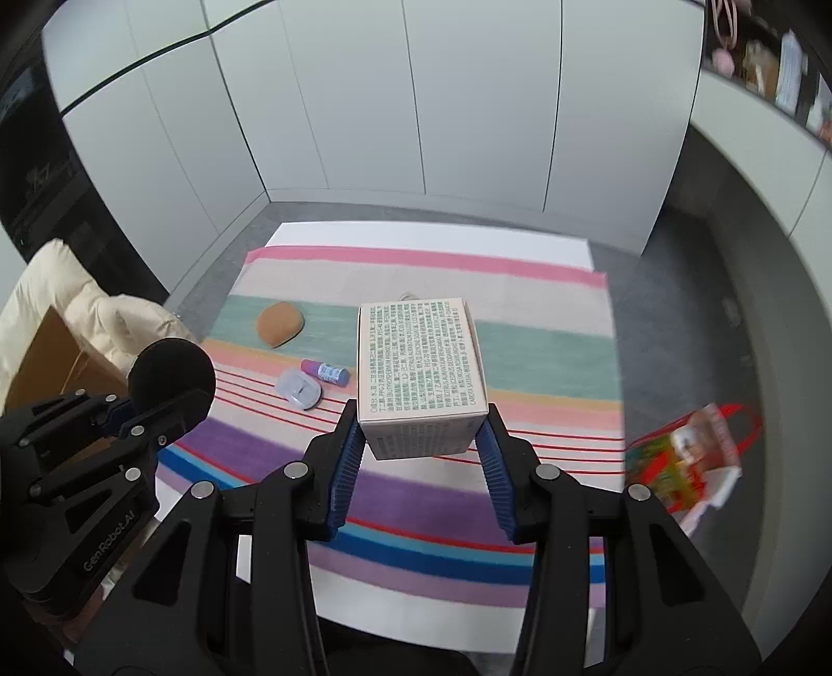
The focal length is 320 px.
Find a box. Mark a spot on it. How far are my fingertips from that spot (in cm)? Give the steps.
Where the fingertips would meet: pixel (419, 415), depth ≈ 12.9 cm
Box: pixel (423, 402), depth ≈ 9.9 cm
Ahead = object depth - fingertip depth = 9.9 - 12.9 = -3.0 cm
Right of the fingertips ≈ 0.1 cm
Down from the fingertips ≈ -1.3 cm
Straight-line distance = √(ahead² + right² + down²) = √((-3.0)² + 0.1² + (-1.3)²) = 3.3 cm
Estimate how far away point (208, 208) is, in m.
1.158
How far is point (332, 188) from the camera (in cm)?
133.4
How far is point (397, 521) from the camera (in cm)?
25.6
